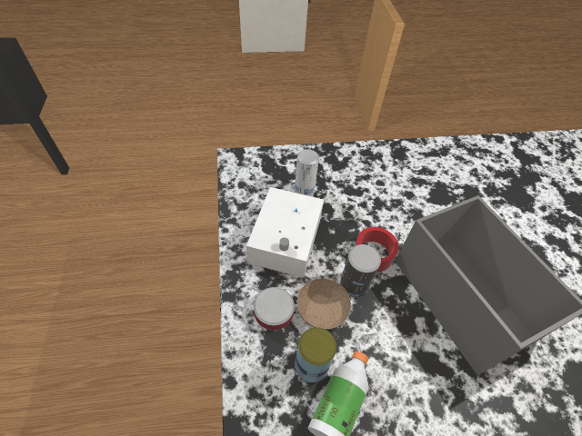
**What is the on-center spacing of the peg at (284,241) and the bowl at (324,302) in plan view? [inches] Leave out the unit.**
5.5

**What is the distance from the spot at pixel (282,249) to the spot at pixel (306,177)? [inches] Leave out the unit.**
8.5

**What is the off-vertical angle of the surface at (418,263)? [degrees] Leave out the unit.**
0

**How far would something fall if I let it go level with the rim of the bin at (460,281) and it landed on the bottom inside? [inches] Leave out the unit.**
6.2

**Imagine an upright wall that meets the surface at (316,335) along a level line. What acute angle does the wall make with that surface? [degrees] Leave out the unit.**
90

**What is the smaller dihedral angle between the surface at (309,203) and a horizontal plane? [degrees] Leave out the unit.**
0

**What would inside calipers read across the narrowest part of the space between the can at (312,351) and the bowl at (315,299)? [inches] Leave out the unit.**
1.3

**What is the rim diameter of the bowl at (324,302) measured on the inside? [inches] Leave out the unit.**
4.4

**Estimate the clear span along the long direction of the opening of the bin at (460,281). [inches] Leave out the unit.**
10.8

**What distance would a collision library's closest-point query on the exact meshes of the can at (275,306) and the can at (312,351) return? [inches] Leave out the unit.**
2.4

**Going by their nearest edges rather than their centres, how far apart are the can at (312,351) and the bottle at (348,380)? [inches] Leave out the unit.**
0.4

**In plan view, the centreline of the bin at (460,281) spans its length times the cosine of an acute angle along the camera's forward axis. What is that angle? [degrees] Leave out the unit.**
29

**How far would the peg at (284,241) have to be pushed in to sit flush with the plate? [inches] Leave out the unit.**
0.9

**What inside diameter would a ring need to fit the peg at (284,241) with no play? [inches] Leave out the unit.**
0.8

